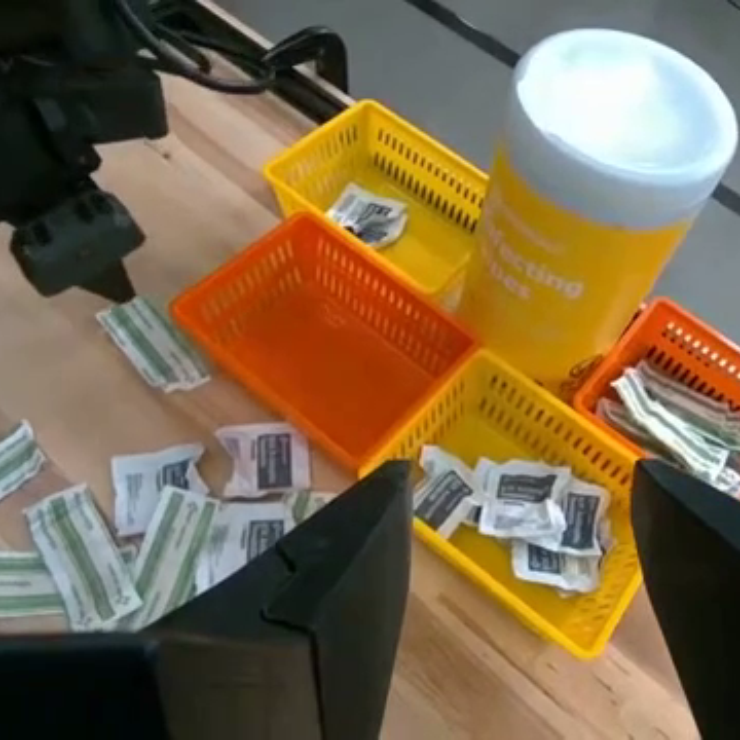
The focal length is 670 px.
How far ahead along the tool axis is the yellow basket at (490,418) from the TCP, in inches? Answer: About 11.9 in
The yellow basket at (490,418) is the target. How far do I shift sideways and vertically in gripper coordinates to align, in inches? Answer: 0.1 in to the right, then 5.0 in down
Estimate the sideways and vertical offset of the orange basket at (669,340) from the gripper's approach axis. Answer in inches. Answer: 5.0 in to the right, then 3.4 in down
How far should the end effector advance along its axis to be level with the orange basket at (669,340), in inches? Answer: About 13.5 in
